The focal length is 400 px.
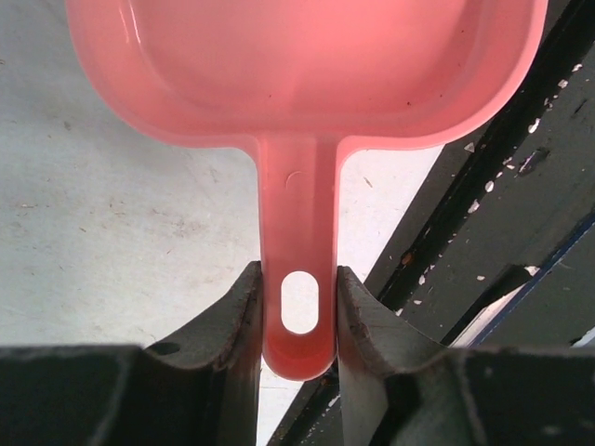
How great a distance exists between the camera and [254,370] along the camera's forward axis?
9.3 centimetres

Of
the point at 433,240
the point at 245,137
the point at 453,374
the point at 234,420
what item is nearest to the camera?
the point at 453,374

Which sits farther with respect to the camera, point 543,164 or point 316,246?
point 543,164

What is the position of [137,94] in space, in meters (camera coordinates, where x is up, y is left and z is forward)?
(0.042, 0.052, 0.131)

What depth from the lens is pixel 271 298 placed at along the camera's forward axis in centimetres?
13.3

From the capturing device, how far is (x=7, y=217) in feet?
0.715

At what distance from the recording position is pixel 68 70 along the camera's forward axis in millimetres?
171

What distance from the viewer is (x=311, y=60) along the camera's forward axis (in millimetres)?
138

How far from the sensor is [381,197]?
0.659 ft

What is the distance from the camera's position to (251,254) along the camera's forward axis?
225 millimetres

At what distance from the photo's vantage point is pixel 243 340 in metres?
0.080

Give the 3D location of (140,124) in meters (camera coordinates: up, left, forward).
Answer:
(0.030, 0.047, 0.121)

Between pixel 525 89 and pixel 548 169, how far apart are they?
0.135 ft

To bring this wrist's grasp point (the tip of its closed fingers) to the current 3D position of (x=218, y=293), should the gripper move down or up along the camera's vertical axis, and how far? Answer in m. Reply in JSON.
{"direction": "down", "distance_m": 0.024}

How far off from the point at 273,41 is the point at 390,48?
40 millimetres

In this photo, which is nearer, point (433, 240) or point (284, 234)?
point (284, 234)

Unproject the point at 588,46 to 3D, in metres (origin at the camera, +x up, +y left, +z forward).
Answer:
(0.070, -0.115, 0.154)

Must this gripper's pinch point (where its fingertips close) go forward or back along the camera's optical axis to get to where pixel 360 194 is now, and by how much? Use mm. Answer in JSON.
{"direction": "forward", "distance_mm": 51}

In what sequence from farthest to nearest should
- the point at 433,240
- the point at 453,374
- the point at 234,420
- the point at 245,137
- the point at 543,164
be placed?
the point at 433,240
the point at 543,164
the point at 245,137
the point at 234,420
the point at 453,374

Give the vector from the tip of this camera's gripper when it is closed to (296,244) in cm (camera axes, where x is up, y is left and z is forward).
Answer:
(1.1, 0.4, -2.0)

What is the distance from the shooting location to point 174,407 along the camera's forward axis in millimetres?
48

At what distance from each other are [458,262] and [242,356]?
0.579ft

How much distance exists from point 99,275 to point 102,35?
0.514ft

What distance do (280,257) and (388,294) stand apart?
0.433 feet

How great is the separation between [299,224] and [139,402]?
0.092 metres

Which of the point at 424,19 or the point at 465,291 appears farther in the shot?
the point at 465,291

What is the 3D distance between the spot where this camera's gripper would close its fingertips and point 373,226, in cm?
7.4
